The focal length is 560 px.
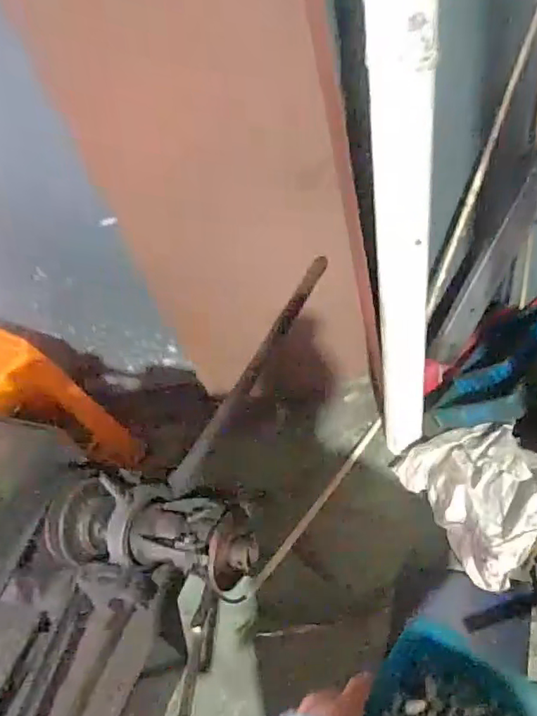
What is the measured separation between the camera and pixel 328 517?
1592 mm

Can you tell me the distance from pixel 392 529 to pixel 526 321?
0.737 m

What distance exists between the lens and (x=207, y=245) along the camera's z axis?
6.630ft

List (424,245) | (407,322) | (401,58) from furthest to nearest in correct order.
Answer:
(407,322) > (424,245) > (401,58)

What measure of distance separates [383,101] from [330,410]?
3.614ft

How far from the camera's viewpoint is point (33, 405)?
1.615m

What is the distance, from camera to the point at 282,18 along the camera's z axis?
185.6cm

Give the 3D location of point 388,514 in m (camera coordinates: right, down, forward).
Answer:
(0.357, 0.471, 1.577)

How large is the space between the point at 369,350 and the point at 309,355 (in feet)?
0.672

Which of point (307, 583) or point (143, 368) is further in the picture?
point (143, 368)

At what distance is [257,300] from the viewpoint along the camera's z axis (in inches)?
80.25

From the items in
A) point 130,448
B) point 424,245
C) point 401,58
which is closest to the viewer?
point 401,58

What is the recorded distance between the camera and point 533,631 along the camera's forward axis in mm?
1166

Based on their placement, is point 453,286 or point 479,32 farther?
point 453,286

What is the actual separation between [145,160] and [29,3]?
1.232 feet

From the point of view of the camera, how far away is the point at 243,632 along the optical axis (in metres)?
1.377

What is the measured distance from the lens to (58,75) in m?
1.865

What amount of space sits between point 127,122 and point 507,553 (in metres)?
1.568

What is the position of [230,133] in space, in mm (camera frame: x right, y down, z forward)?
(-70, -598, 1952)

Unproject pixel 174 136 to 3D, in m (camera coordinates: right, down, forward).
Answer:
(-0.229, -0.579, 1.970)

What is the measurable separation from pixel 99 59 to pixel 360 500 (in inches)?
53.15

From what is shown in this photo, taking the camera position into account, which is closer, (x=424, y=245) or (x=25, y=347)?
(x=424, y=245)

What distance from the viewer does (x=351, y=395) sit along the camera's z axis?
78.41 inches
